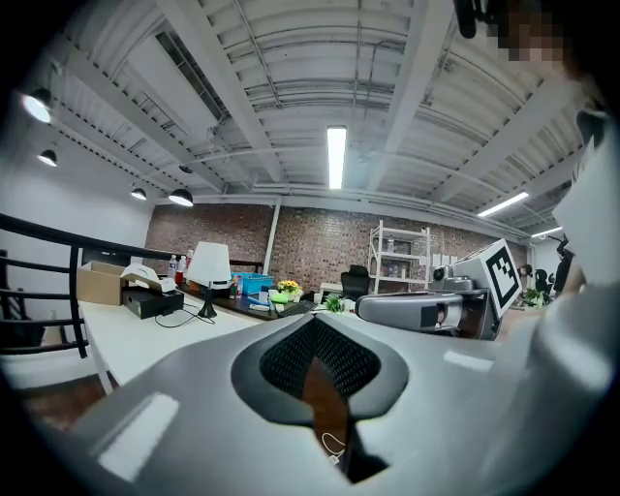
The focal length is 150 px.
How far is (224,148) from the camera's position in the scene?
79.95 inches

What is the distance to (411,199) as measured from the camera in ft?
8.31

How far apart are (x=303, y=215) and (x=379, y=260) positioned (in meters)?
1.88

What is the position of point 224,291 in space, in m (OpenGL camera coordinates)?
(-0.657, -0.366, -0.995)

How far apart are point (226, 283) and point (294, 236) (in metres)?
2.31

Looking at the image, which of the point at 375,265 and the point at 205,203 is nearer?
the point at 375,265

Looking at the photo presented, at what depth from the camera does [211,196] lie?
11.589 feet

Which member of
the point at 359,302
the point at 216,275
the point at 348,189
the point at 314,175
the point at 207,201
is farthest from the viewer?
the point at 207,201

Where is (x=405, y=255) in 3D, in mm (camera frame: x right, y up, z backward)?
(1650, -209, -2290)

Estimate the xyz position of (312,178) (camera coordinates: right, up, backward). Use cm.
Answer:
(4.2, 147.8, -318.7)

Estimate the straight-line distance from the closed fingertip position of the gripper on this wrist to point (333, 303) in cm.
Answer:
107.7

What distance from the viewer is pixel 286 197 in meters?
3.42

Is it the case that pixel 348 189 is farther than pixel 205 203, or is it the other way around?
pixel 205 203

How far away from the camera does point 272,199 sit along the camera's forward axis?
3404 mm

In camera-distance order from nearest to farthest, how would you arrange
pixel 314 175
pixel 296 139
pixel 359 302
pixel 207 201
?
pixel 359 302 < pixel 296 139 < pixel 314 175 < pixel 207 201

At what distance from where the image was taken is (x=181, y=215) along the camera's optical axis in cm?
381.6

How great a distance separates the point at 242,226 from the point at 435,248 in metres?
4.69

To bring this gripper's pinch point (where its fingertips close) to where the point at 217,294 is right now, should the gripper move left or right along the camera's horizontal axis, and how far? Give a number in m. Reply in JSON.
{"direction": "left", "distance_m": 0.690}

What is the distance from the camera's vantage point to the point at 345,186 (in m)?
3.22

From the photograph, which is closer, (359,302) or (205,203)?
(359,302)

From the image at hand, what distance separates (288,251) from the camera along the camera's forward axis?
321.1 centimetres

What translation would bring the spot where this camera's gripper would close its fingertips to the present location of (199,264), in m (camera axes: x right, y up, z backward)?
(-0.511, -0.045, -0.455)

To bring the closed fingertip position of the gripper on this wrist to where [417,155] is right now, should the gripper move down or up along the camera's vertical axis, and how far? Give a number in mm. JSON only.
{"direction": "up", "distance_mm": 1501}

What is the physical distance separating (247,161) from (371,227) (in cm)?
303.3

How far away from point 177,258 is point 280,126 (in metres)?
2.19

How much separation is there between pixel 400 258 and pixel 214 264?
3.19 metres

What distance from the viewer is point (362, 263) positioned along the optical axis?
3016mm
